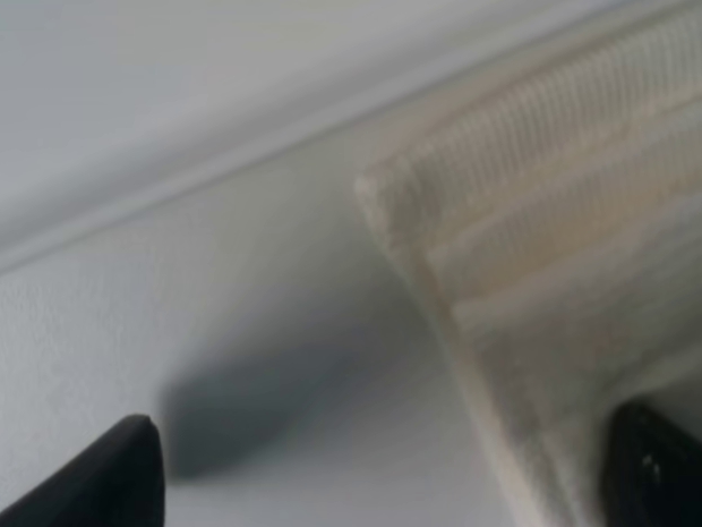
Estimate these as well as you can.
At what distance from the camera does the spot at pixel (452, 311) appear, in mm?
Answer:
114mm
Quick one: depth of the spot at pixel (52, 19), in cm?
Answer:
10.4cm
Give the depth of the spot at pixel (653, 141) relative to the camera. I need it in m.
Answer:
0.108m
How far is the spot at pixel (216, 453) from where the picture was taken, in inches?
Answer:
4.9in
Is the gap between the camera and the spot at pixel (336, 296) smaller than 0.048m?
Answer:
Nope
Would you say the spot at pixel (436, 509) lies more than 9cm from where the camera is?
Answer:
Yep
